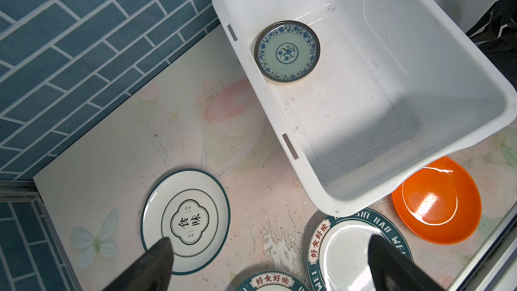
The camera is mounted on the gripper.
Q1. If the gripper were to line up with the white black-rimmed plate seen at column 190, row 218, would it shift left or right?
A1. left

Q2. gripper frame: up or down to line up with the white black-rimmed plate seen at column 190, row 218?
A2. down

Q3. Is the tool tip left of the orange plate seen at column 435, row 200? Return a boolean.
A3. true

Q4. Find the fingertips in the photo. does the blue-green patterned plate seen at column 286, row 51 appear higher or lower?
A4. higher

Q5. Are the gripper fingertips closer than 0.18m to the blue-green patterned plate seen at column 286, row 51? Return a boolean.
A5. false

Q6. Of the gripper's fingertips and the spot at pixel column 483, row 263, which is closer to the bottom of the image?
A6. the spot at pixel column 483, row 263

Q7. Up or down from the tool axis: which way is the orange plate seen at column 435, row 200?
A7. down

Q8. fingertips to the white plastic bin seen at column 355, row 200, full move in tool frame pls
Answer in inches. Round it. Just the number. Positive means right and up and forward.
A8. (4, -4, 5)

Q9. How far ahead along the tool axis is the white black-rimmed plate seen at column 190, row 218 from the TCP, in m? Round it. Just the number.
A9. 0.23

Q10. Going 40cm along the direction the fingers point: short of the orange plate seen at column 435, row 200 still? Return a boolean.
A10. false

